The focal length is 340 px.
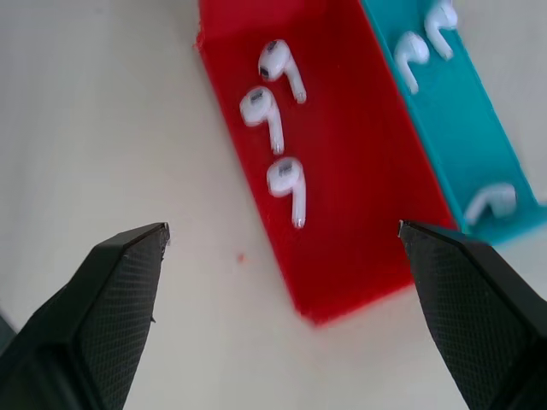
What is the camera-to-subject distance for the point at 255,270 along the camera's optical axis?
7.59 inches

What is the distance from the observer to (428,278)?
0.087 metres

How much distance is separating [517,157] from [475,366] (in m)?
0.205

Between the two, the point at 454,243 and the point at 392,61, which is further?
the point at 392,61

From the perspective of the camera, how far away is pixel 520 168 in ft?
0.710

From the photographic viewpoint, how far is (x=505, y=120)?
224 millimetres

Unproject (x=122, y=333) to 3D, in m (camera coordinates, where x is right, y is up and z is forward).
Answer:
(-0.030, -0.027, 0.070)

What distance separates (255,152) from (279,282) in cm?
7.7

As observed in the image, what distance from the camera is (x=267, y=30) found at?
0.697 ft

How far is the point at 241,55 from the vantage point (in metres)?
0.209

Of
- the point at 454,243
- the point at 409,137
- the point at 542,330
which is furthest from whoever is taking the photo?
the point at 409,137

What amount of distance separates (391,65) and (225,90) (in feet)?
0.318

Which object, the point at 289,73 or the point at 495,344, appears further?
the point at 289,73

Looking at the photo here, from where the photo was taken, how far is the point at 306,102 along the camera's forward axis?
20.9 centimetres

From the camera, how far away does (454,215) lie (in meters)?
0.179

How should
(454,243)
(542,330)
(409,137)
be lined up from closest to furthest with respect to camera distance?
(542,330) < (454,243) < (409,137)

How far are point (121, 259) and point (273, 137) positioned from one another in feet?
0.463

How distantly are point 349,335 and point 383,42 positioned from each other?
0.542 ft

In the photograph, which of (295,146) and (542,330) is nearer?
(542,330)

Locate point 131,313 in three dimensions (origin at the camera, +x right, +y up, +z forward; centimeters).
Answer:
(-3.0, -2.4, 7.4)

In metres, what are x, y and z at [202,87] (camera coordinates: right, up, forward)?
(-0.040, 0.071, 0.206)

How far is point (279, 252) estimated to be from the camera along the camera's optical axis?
0.637ft

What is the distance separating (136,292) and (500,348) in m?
0.075
